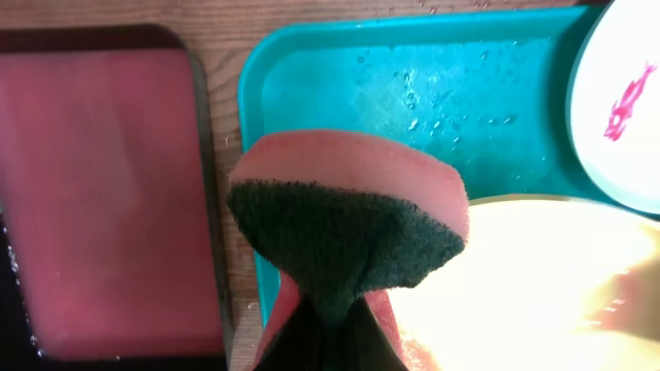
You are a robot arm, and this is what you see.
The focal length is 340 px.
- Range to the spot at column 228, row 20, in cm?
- 23.8 centimeters.
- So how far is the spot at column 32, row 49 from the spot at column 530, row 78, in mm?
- 360 millimeters.
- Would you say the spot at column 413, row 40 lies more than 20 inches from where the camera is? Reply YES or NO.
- NO.
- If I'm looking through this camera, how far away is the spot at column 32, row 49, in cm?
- 23.6 centimeters.
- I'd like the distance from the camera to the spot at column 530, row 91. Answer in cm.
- 24.6 centimeters.
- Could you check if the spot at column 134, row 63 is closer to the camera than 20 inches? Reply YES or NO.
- YES.
